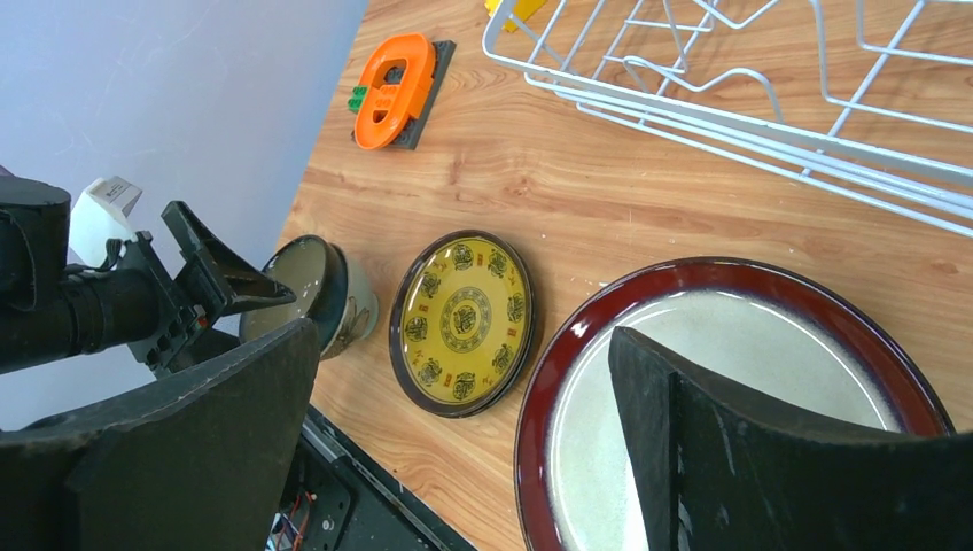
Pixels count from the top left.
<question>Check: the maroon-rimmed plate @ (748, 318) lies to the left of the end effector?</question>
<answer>no</answer>
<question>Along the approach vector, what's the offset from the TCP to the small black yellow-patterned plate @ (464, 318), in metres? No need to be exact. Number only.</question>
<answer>0.15</answer>
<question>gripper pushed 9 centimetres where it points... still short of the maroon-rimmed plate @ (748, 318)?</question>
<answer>no</answer>
